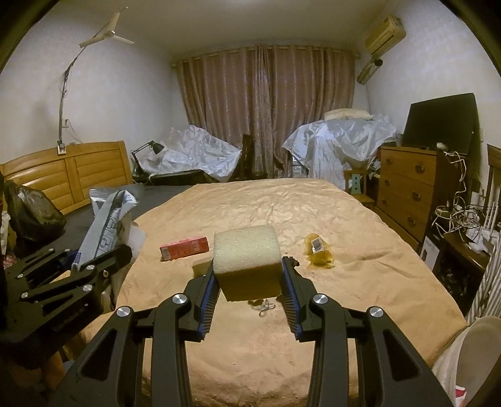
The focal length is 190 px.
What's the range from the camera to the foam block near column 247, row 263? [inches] 3.8 inches.
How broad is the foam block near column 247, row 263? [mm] 37 millimetres.
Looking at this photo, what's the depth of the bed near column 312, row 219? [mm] 690 millimetres.
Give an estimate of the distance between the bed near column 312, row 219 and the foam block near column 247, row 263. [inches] 25.1 inches.
